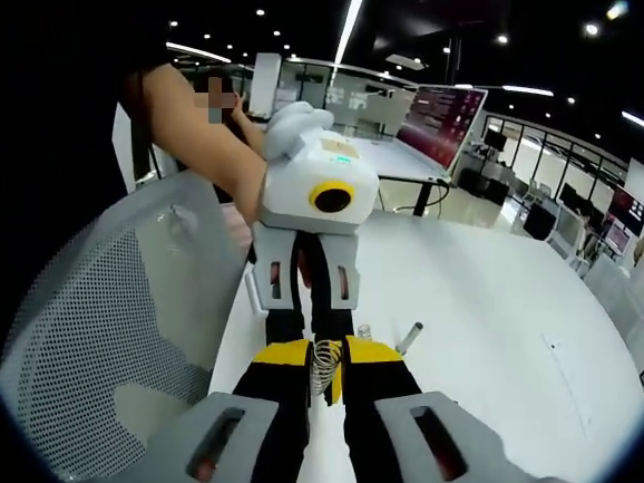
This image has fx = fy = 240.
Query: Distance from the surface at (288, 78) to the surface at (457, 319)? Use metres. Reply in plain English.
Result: The vector from the surface at (457, 319) to the surface at (288, 78) has a length of 6.16 m.
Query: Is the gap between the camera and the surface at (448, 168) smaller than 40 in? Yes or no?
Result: Yes.
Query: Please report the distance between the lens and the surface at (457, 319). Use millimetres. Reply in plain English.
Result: The surface at (457, 319) sits 335 mm from the camera.
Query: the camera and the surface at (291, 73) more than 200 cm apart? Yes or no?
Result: Yes.
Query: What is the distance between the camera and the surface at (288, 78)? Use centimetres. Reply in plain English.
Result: The depth of the surface at (288, 78) is 478 cm.
